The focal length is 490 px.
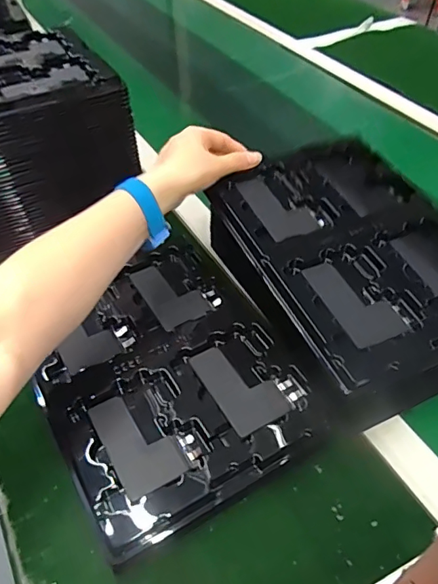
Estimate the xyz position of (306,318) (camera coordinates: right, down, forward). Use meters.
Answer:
(0.075, 0.023, 0.418)

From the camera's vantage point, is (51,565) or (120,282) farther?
(120,282)

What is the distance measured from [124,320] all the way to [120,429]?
119 millimetres

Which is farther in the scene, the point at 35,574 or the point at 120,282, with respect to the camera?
the point at 120,282

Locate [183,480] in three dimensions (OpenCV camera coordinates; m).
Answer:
(-0.028, 0.147, 0.373)

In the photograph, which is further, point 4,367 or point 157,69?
point 157,69

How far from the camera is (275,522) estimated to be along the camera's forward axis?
377mm

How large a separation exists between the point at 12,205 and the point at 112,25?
1.068 metres

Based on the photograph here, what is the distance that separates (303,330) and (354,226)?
14.1 cm

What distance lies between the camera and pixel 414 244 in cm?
48.0

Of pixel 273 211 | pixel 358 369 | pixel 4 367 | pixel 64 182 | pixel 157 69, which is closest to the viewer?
pixel 4 367

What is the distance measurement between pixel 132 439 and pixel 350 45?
99.0 cm

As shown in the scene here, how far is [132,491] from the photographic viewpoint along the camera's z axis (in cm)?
36.8

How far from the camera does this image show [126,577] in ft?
1.163

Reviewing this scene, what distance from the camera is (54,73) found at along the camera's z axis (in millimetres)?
589

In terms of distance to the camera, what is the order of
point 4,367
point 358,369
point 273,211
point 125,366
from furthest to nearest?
point 273,211 → point 125,366 → point 358,369 → point 4,367

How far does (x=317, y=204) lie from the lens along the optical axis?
51.3 centimetres

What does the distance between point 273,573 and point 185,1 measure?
1.405 m

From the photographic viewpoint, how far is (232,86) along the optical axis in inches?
38.16

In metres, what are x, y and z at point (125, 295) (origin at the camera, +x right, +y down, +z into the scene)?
(-0.099, 0.004, 0.522)

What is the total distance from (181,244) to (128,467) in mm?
263

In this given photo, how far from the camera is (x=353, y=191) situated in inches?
21.14

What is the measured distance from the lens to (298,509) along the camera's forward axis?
0.382m
